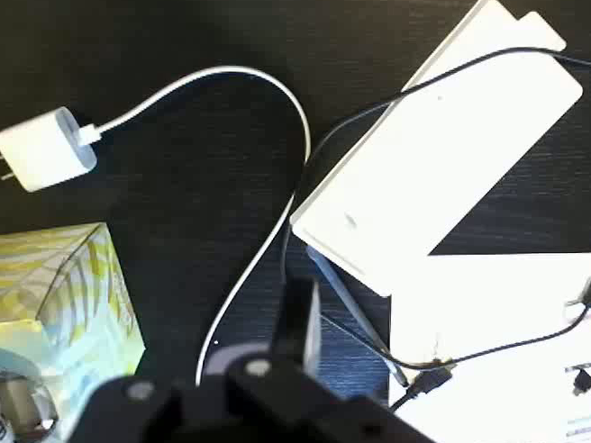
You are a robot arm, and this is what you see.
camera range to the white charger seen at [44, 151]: 45 centimetres
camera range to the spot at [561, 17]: 43 centimetres
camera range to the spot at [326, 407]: 10 centimetres
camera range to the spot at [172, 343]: 54 centimetres
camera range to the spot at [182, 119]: 47 centimetres
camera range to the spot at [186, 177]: 48 centimetres
